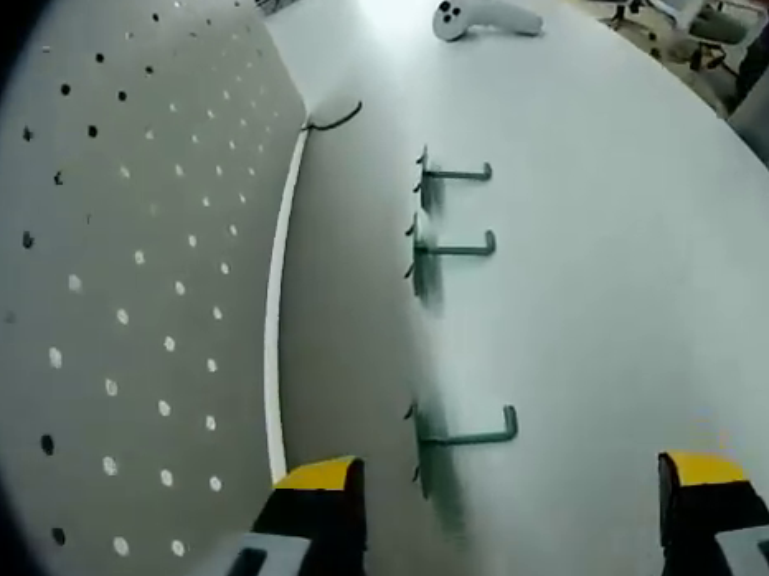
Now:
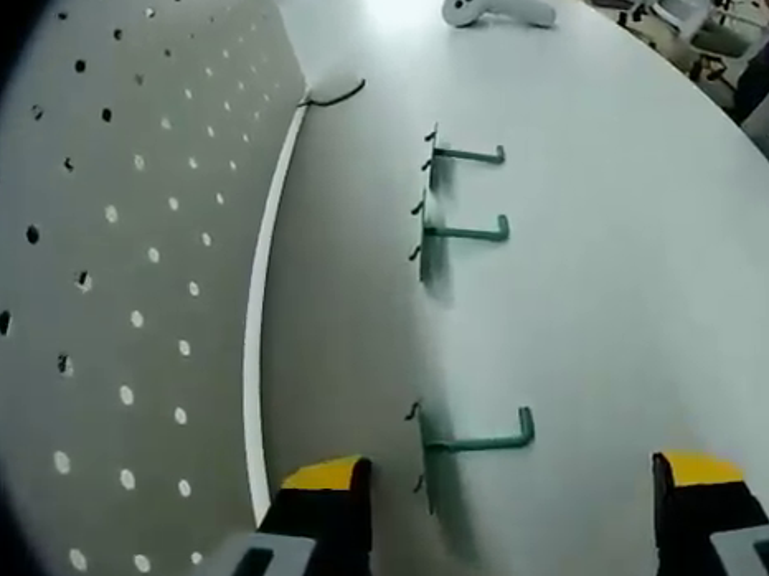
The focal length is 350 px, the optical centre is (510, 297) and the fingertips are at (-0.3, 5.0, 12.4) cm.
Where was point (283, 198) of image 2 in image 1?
[291, 220]
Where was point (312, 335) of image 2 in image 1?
[324, 346]
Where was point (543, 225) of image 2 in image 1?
[532, 234]
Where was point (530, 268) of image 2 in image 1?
[519, 276]
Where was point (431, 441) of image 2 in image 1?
[426, 437]
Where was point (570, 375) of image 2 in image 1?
[554, 376]
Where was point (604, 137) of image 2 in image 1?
[590, 145]
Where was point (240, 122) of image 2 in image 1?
[244, 156]
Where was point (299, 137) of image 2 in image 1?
[303, 162]
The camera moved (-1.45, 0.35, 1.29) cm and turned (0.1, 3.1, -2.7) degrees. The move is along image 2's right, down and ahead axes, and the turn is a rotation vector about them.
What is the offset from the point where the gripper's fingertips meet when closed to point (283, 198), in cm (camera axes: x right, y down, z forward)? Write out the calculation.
Match in image 1: (291, 220)
Lens distortion: too large to triangulate
Depth by eye ≈ 18.4 cm
Right of the camera ≈ -14.6 cm
Down from the camera ≈ -6.4 cm
From the fingertips = (right, down, depth) − fingertips = (-14.6, -6.4, 18.4) − (-0.3, 5.0, 12.4) = (-14.3, -11.4, 6.0) cm
If I closed now, would that point be between the fingertips? no
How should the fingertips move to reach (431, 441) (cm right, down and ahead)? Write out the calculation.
Match in image 1: (426, 437)
Lens distortion: small
Corrected for the turn = (426, 437) rotated by (-0.1, -3.1, 2.7) degrees = (399, 435)
Shift in x = 399 − 431 = -32 px
Pixels from centre = 399 − 510 = -111 px
Depth = (focal length × move right − pixels from centre × move ahead) ÷ shift = (350 × (-1.45) − (-111) × 1.29) ÷ (-32) = (-507.5 − (-143.19)) ÷ (-32) = -364.31 ÷ (-32) = 11.4 cm
Right of the camera ≈ -2.8 cm
Down from the camera ≈ 5.1 cm
From the fingertips = (right, down, depth) − fingertips = (-2.8, 5.1, 11.4) − (-0.3, 5.0, 12.4) = (-2.5, 0.1, -1.0) cm
If I closed now, would that point be between the fingertips? maybe
